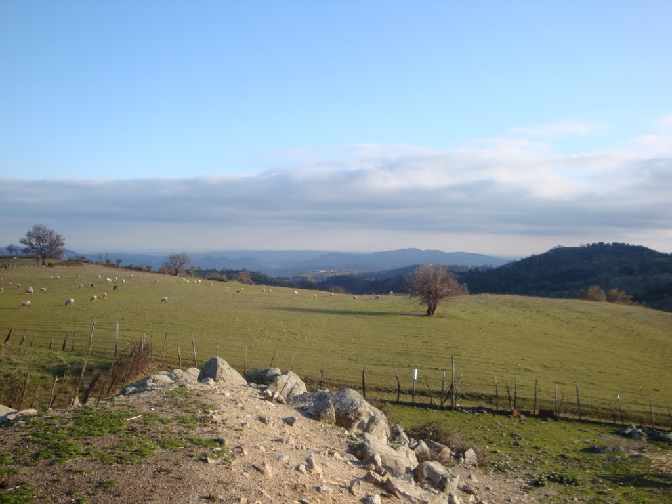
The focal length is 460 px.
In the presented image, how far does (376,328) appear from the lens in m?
55.4

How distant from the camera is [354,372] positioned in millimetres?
34531

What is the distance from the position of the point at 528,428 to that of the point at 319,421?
52.8 ft

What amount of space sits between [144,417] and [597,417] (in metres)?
28.5

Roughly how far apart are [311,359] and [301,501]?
93.7 ft

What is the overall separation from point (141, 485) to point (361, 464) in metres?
5.98

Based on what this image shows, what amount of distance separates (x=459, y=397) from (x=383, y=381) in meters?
5.33

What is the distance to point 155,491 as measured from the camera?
8.68 metres

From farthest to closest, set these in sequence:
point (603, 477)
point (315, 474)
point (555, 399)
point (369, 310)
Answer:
point (369, 310)
point (555, 399)
point (603, 477)
point (315, 474)

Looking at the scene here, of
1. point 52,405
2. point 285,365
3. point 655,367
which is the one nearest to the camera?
point 52,405

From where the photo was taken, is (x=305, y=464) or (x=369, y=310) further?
(x=369, y=310)

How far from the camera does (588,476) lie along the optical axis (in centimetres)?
1766

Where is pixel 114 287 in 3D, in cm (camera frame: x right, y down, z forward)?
(-3643, 578, 7512)

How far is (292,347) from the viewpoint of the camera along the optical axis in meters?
41.7

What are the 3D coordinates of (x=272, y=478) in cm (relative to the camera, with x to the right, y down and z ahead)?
(-140, 495, 997)

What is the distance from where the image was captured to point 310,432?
46.5ft

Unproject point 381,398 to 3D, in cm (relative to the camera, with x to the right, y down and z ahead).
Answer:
(297, 950, 2970)

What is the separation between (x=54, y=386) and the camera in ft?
68.8

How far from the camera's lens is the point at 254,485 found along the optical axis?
9.50 metres

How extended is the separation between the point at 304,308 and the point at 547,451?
4990 centimetres

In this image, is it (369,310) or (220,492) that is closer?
(220,492)

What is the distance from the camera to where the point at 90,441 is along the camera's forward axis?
10.6m

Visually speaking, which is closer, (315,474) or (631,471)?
(315,474)
